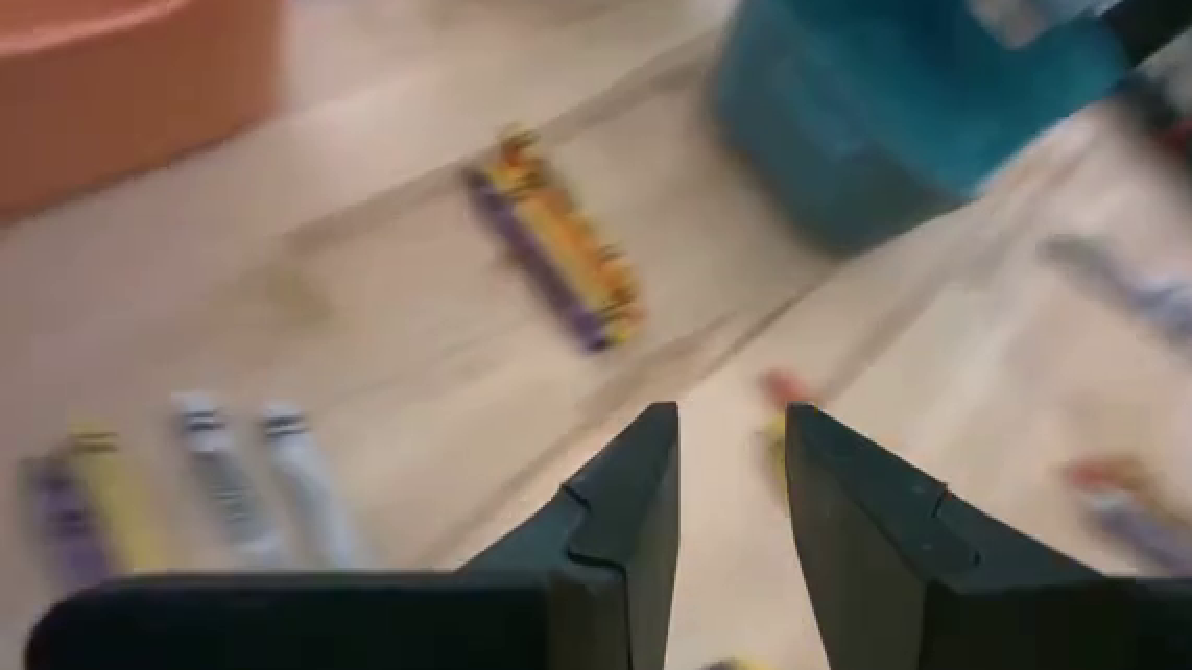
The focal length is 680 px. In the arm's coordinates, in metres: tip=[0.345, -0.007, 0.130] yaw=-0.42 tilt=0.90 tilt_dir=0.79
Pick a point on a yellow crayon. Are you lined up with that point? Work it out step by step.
Yellow crayon: at (99, 466)
Spot straight below the gripper: (538, 548)
Gap right in the picture ≈ -0.124 m
Gap up in the picture ≈ 0.013 m
Picture right, in the arm's axes = (cos(yaw), sin(yaw)) = (cos(-0.42), sin(-0.42)) = (0.913, -0.408)
Picture up, in the arm's axes = (-sin(yaw), cos(yaw)) = (0.408, 0.913)
Move = gap right · picture right + gap up · picture up = -0.124 · (0.913, -0.408) + 0.013 · (0.408, 0.913) = (-0.108, 0.062) m
Goal = tip + move = (0.345, -0.007) + (-0.108, 0.062) = (0.237, 0.055) m
Length of the move = √((-0.108)² + 0.062²) = 0.125 m
Lined up (within 0.02 m)? 0.125 ≥ 0.02, so no
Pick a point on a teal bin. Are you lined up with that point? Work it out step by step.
Teal bin: at (911, 122)
Spot straight below the gripper: (538, 548)
Gap right in the picture ≈ 0.199 m
Gap up in the picture ≈ 0.250 m
Picture right, in the arm's axes = (cos(yaw), sin(yaw)) = (cos(-0.42), sin(-0.42)) = (0.913, -0.408)
Picture up, in the arm's axes = (-sin(yaw), cos(yaw)) = (0.408, 0.913)
Move = gap right · picture right + gap up · picture up = 0.199 · (0.913, -0.408) + 0.250 · (0.408, 0.913) = (0.284, 0.147) m
Goal = tip + move = (0.345, -0.007) + (0.284, 0.147) = (0.629, 0.140) m
Length of the move = √(0.284² + 0.147²) = 0.320 m
Lined up (within 0.02 m)? 0.320 ≥ 0.02, so no
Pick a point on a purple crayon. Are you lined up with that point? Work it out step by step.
Purple crayon: at (63, 514)
Spot straight below the gripper: (538, 548)
Gap right in the picture ≈ -0.128 m
Gap up in the picture ≈ 0.001 m
Picture right, in the arm's axes = (cos(yaw), sin(yaw)) = (cos(-0.42), sin(-0.42)) = (0.913, -0.408)
Picture up, in the arm's axes = (-sin(yaw), cos(yaw)) = (0.408, 0.913)
Move = gap right · picture right + gap up · picture up = -0.128 · (0.913, -0.408) + 0.001 · (0.408, 0.913) = (-0.116, 0.053) m
Goal = tip + move = (0.345, -0.007) + (-0.116, 0.053) = (0.229, 0.046) m
Length of the move = √((-0.116)² + 0.053²) = 0.128 m
Lined up (within 0.02 m)? 0.128 ≥ 0.02, so no
